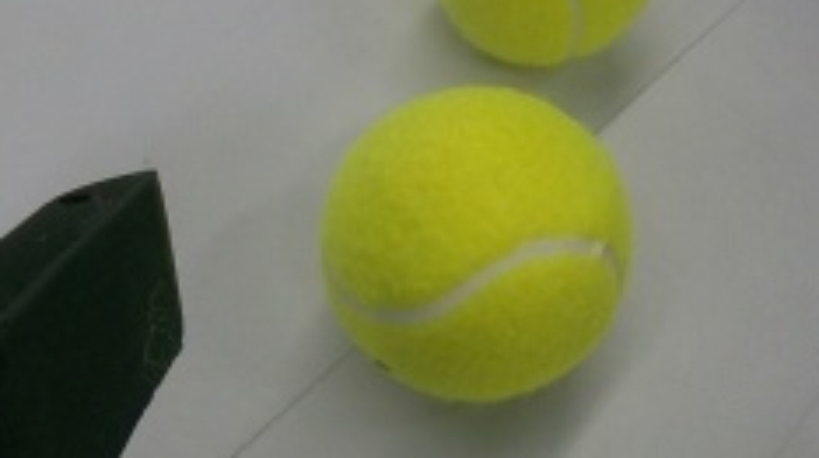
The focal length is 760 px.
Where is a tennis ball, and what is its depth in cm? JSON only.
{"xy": [477, 215], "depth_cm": 13.4}
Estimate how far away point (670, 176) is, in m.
0.22
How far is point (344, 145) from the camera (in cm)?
21.2
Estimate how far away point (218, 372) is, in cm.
17.8
